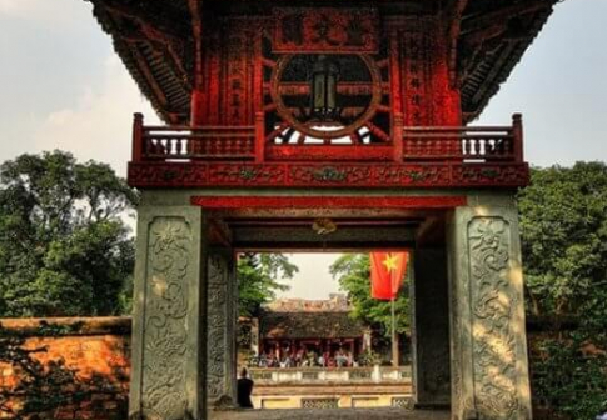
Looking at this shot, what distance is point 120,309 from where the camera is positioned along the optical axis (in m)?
34.9

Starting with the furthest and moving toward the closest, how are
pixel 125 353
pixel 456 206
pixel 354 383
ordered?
pixel 354 383 → pixel 125 353 → pixel 456 206

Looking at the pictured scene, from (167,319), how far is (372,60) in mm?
4568

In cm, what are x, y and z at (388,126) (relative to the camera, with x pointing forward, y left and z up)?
(1130, -132, 129)

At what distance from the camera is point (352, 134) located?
10.3 meters

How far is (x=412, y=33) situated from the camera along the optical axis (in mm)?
10638

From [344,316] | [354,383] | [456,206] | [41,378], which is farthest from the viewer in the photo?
[344,316]

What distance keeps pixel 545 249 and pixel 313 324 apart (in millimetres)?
14276

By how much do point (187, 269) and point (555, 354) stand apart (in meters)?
4.70

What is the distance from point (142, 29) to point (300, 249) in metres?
4.83

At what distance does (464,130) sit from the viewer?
9801 mm

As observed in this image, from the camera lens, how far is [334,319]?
42.1 m

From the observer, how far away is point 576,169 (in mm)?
34936

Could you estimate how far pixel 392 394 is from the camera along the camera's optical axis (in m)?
25.0

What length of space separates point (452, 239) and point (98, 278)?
25.2m

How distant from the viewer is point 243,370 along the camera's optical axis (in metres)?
20.5

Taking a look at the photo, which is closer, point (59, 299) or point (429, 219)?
point (429, 219)

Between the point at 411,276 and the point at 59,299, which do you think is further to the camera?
the point at 59,299

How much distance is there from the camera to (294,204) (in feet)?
32.0

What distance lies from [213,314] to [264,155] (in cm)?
486

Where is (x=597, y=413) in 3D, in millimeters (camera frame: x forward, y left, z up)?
(6603, -2650, -1827)

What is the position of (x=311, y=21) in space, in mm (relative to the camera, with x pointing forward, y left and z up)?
(10517, -111, 2724)

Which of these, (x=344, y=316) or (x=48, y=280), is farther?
(x=344, y=316)
